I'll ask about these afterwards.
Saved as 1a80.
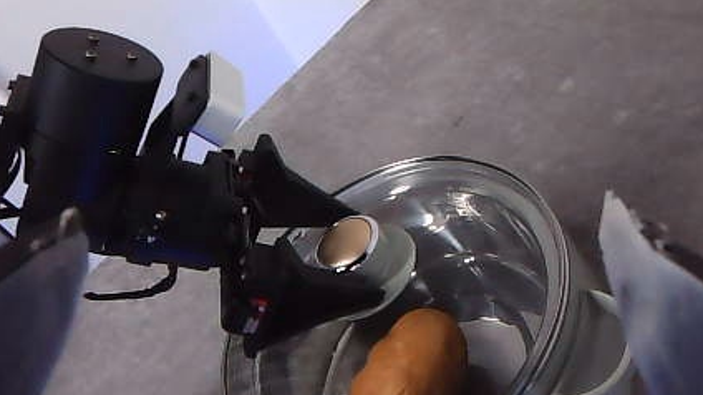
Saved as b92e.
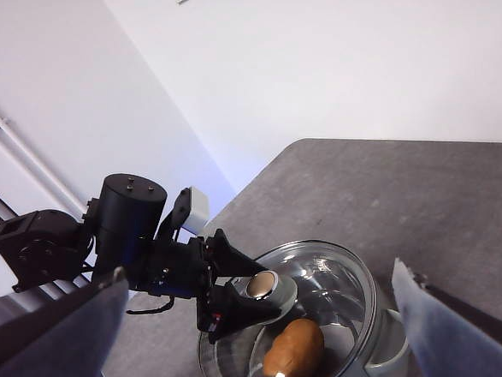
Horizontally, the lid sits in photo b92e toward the right.
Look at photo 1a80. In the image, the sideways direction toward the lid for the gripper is right.
